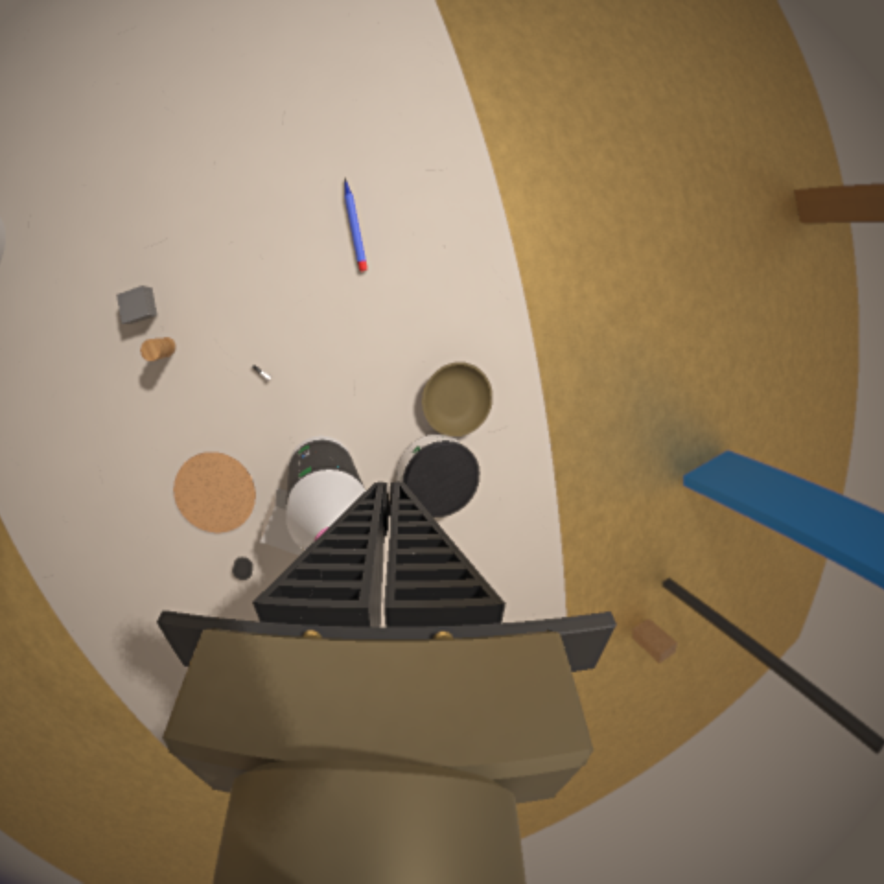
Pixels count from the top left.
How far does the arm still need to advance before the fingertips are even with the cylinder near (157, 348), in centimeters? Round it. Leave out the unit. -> 17
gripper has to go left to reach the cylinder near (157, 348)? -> yes
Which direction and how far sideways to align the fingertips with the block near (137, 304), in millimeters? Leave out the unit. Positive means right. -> -238
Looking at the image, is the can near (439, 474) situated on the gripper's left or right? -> right
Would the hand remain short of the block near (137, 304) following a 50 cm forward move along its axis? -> no
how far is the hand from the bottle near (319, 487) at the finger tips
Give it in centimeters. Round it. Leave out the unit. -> 13
